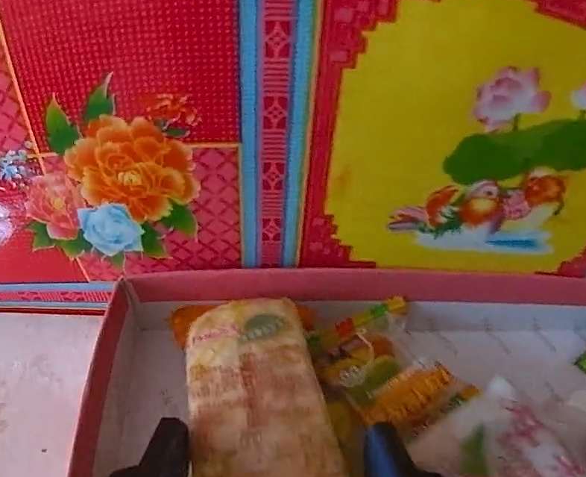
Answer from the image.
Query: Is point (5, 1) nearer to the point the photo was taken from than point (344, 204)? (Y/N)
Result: Y.
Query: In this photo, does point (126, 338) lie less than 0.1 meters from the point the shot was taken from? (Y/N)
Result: N.
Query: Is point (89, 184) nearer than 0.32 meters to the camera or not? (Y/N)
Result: Y.
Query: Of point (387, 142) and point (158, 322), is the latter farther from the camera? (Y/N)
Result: Y.
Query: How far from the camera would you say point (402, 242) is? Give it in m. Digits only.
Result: 0.158
